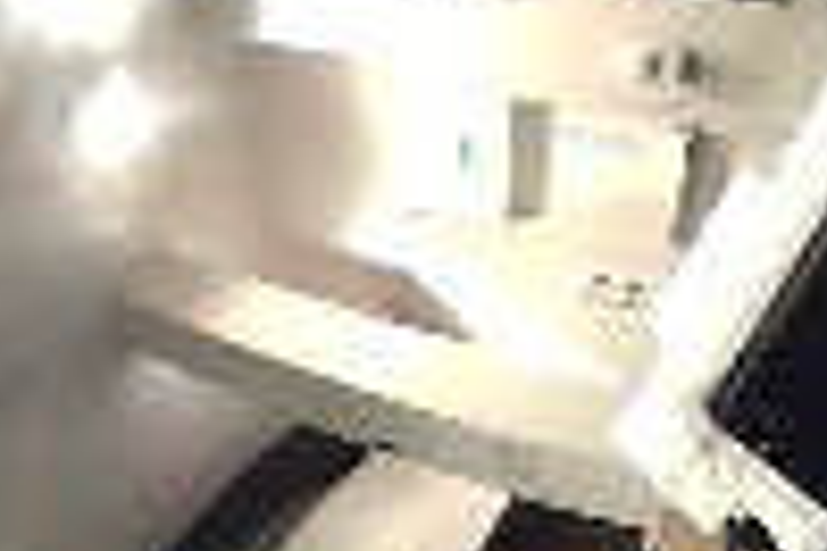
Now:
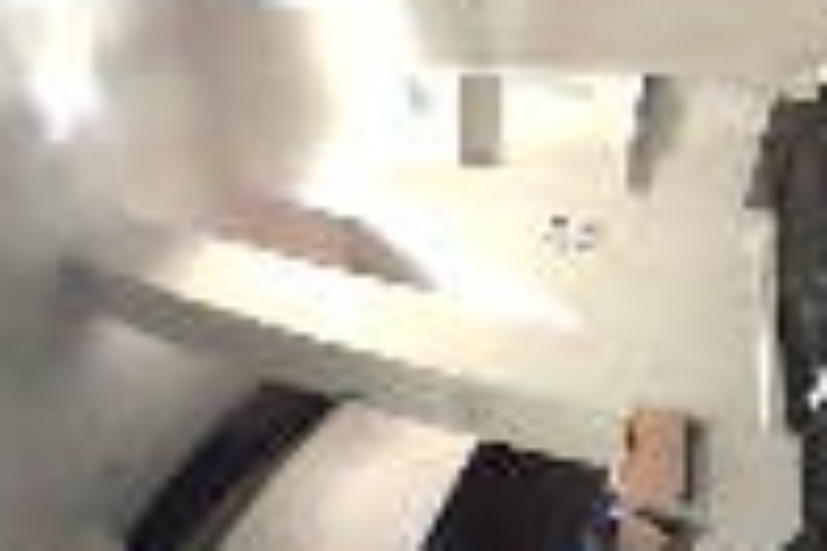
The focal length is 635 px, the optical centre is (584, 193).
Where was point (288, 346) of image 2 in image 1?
[322, 392]
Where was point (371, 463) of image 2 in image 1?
[401, 514]
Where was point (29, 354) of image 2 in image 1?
[63, 385]
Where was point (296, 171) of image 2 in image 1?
[341, 219]
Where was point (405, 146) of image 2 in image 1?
[450, 199]
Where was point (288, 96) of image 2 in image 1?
[336, 144]
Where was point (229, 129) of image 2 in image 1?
[275, 173]
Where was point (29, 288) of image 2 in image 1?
[66, 318]
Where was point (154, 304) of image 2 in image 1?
[192, 343]
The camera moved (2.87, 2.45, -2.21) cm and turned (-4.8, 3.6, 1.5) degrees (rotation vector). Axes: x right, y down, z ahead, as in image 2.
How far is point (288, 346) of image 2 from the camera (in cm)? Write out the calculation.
In image 1: (322, 392)
Lens distortion: too large to triangulate
Estimated depth ≈ 301.9 cm
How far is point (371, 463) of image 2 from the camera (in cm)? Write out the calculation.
In image 1: (401, 514)
Lens distortion: too large to triangulate
Estimated depth ≈ 427.9 cm
